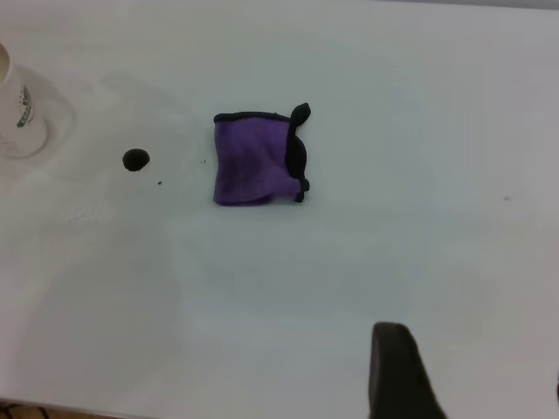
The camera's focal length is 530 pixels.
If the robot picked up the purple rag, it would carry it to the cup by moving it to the left in the frame.
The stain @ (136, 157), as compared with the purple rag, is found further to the left in the image.
